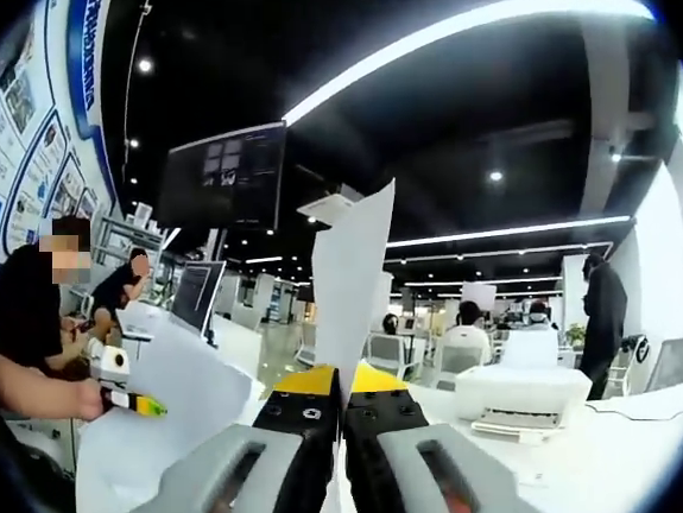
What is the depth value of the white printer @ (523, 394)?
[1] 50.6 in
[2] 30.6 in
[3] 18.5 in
3
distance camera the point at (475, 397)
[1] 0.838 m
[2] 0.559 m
2
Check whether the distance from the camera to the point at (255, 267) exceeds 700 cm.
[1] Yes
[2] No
2
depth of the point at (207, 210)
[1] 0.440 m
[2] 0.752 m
2
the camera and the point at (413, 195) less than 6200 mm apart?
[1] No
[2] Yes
2
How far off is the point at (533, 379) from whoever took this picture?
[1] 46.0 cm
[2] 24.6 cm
1
